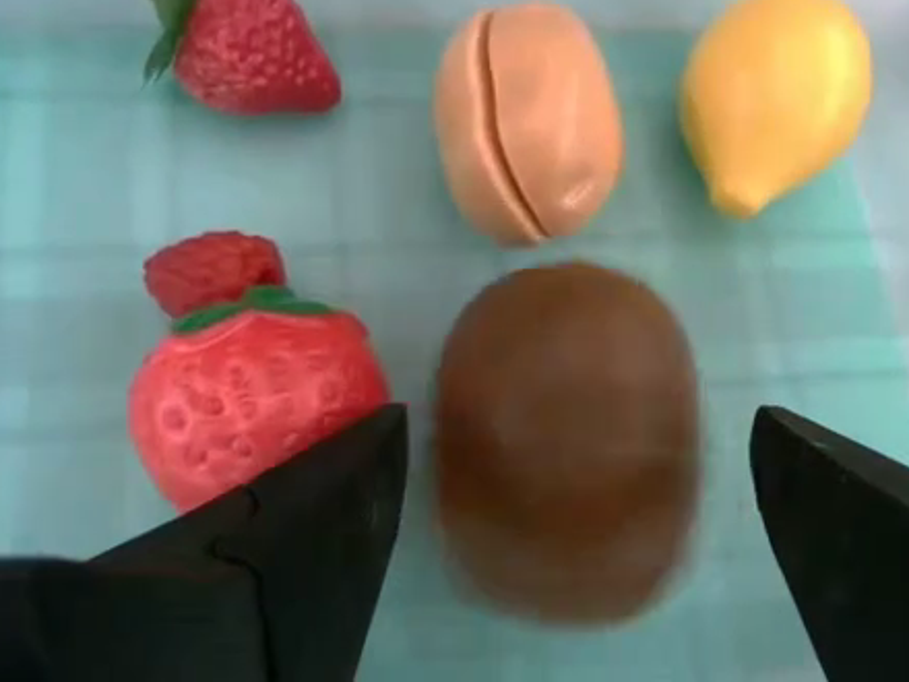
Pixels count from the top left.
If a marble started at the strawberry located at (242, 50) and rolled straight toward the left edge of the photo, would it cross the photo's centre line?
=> no
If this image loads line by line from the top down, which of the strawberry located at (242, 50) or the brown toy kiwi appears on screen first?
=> the strawberry
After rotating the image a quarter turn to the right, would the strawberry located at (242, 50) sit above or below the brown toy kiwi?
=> above
